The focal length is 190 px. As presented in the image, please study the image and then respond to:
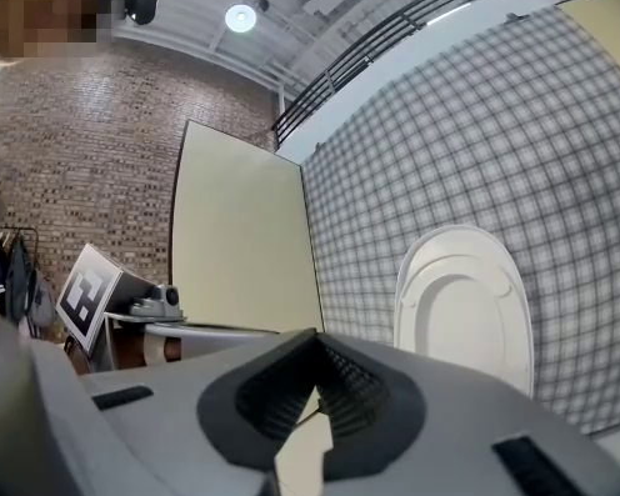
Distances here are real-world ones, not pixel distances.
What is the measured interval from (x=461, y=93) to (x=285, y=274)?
125.9 cm

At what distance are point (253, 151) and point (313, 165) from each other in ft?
1.429

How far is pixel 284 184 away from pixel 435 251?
3.486ft

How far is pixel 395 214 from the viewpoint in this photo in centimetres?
77.7

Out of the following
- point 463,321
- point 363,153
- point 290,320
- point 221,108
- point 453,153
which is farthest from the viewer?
point 221,108

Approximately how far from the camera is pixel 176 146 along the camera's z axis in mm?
2092

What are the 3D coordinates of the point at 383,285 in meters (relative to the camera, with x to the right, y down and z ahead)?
(0.339, 0.176, 0.834)

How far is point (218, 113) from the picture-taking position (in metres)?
2.590

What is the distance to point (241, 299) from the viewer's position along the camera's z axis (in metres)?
0.904

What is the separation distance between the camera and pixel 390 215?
79.8cm

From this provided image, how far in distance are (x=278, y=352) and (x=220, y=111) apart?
3803mm

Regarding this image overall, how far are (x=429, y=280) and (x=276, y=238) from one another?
872 mm

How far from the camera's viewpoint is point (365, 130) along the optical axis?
34.88 inches

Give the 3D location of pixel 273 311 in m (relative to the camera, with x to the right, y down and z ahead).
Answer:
(-0.206, 0.356, 1.016)

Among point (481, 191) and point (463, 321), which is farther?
point (481, 191)

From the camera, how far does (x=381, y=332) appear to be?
2.738 ft

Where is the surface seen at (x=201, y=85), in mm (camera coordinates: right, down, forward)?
(-1929, -2829, 2407)

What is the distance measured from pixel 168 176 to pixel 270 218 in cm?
192.8

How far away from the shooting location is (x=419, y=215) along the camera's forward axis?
0.684 meters

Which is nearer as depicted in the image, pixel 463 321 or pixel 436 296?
pixel 463 321

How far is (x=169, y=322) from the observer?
0.452 feet

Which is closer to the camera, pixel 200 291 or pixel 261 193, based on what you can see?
pixel 200 291

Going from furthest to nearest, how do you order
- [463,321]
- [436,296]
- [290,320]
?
[290,320], [436,296], [463,321]
